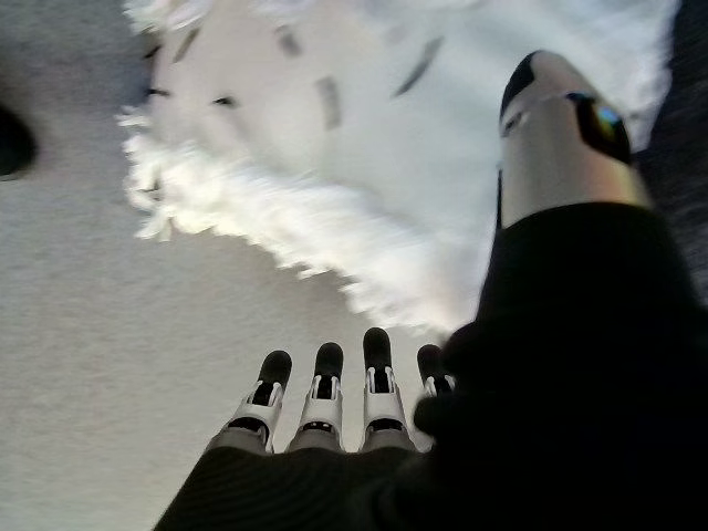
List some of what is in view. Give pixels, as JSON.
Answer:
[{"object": "cushion", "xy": [366, 144]}]

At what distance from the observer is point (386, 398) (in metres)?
0.112
